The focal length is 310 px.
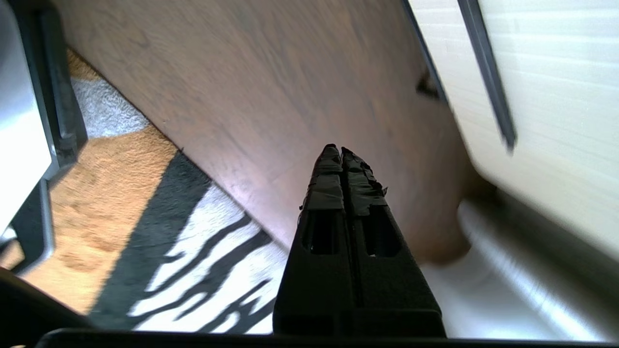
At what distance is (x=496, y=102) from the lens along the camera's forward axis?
0.36 metres

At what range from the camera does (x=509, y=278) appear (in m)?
0.71

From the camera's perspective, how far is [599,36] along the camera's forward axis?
0.732 ft

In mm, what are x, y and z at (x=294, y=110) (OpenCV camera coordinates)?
(-32, -124, 599)

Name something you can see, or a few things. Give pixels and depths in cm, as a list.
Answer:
- wooden floor (290, 96): 58.6 cm

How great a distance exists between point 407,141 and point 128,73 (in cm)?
55.3

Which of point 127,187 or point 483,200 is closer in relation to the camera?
point 127,187

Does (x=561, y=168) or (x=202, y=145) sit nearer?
(x=561, y=168)

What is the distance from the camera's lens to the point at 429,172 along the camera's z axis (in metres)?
0.74

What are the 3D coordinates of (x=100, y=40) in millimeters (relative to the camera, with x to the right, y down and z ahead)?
(-326, -207, 475)

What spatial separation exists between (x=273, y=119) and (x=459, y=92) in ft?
1.05

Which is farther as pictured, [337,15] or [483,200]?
[483,200]

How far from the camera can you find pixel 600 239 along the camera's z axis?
38.0cm

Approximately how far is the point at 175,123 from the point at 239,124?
0.11 m

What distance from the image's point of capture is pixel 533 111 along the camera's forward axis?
0.33 meters

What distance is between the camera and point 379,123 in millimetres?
656

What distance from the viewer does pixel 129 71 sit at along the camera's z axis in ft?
1.65

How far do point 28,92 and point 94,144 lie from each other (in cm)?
27.7
